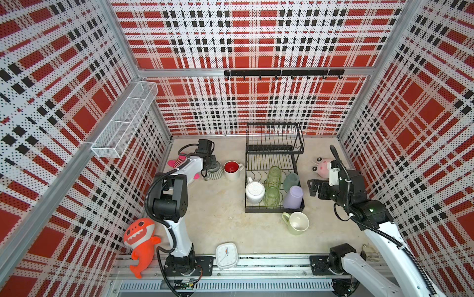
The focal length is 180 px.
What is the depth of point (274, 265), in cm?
76.5
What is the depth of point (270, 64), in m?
0.905
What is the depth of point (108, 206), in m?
0.735
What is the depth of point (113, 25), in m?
0.744
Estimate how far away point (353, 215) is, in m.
0.497
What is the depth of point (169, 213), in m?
0.519
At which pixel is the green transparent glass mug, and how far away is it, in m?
(271, 197), 0.848 m
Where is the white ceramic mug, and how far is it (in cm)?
(255, 191), 85.3 cm
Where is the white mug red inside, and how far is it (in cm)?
(232, 169), 103.4 cm
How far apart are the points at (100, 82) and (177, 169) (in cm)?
49.7
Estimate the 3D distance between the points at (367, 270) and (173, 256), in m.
0.638
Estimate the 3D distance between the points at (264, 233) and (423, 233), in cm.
61.6
